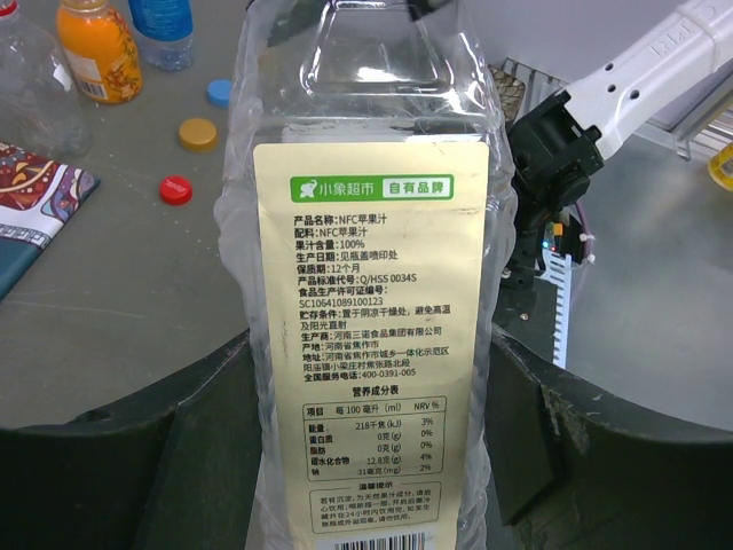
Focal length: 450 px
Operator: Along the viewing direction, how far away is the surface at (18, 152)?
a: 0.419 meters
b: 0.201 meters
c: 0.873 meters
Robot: a
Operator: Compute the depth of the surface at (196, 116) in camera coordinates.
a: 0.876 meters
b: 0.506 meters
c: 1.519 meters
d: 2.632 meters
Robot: b
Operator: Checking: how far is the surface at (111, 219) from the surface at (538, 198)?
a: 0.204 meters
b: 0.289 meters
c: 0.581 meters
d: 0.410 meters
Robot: d
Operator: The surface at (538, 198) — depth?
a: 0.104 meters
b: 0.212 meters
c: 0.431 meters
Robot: c
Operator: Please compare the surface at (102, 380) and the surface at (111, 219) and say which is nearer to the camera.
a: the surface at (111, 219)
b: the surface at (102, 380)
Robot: b
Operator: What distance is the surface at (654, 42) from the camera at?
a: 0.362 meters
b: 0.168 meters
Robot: a
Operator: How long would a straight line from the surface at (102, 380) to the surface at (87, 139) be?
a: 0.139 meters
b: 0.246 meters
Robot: b
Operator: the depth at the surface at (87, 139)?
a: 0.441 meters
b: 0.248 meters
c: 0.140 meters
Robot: a
